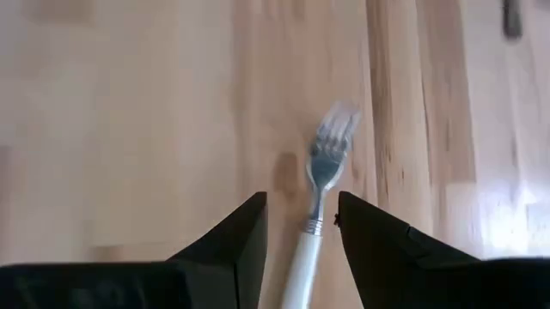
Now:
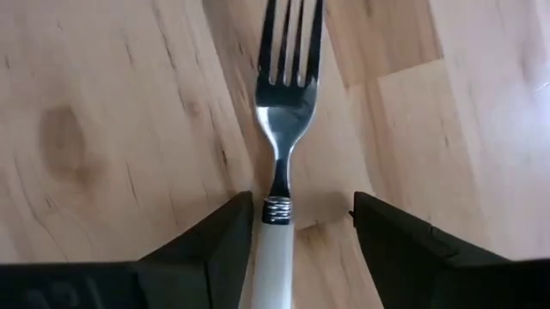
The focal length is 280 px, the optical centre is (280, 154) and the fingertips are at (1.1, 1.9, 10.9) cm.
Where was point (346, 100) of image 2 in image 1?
[430, 194]
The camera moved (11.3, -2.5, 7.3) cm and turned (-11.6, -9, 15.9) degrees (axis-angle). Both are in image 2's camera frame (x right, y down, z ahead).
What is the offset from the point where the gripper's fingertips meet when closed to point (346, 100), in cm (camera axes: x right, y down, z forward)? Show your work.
Match in image 1: (430, 194)
Lens distortion: small
With the camera's turn undone = (430, 194) rotated by (11.6, 9, -15.9) degrees = (491, 85)
Shift in x = 491 - 346 = 145 px
Pixels from centre = 491 - 280 = 211 px
Depth = (focal length * move right - pixels from centre * move ahead) / shift = (280 * 11.3 - 211 * 7.3) / 145 = (3164 - 1540.3) / 145 = 1623.7 / 145 = 11.2 cm
Right of the camera = (x - centre x) * depth / focal length = (346 - 280) * 11.2 / 280 = 2.6 cm
Down from the camera = (y - centre y) * depth / focal length = (100 - 154) * 11.2 / 280 = -2.2 cm
Offset = (right, down, depth) - fingertips = (2.6, -2.2, 11.2) - (1.1, 1.9, 10.9) = (1.5, -4.1, 0.3) cm
Between the fingers? no
